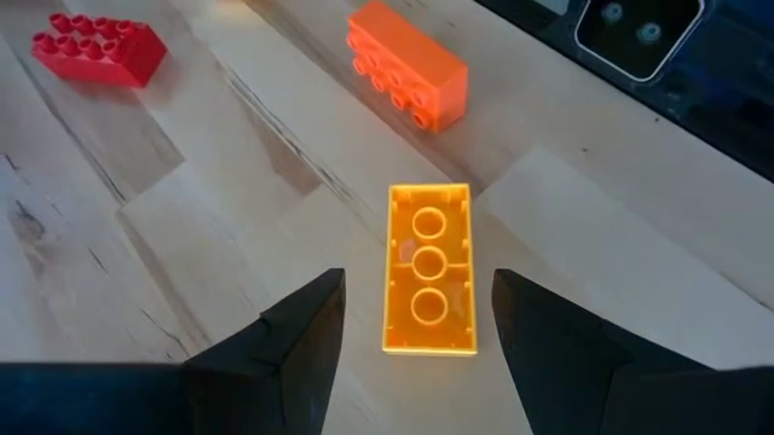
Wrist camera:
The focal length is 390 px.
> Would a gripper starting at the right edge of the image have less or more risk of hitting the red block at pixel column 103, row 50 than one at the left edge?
Less
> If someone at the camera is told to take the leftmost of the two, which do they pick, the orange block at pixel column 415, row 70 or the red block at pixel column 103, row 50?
The red block
